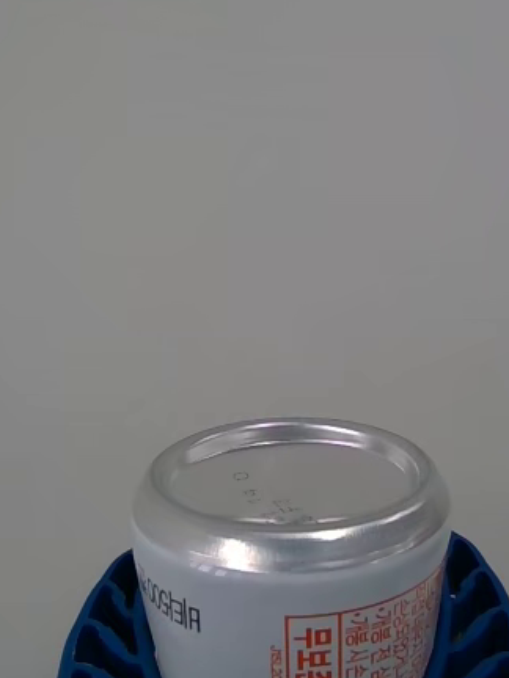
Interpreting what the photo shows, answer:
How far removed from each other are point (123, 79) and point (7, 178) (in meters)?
0.055

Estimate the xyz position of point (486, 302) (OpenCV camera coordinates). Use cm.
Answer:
(10.1, -1.6, 26.2)

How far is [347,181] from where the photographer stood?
0.242 m

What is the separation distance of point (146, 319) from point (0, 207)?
0.214ft

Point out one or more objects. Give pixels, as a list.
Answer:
- can (289, 589)

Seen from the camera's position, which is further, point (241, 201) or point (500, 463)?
point (500, 463)

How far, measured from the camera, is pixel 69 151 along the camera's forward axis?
23.0 cm

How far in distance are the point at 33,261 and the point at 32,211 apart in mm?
18

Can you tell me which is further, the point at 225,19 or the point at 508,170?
the point at 508,170

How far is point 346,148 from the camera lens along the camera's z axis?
0.792 ft

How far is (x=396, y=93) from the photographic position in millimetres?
244

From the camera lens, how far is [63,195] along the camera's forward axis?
232mm

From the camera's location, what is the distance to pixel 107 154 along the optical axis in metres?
0.231

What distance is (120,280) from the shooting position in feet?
0.778

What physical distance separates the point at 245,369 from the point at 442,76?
0.474 ft

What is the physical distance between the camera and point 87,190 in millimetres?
232

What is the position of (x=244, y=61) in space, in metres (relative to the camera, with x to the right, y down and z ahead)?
(-0.004, -0.104, 0.231)
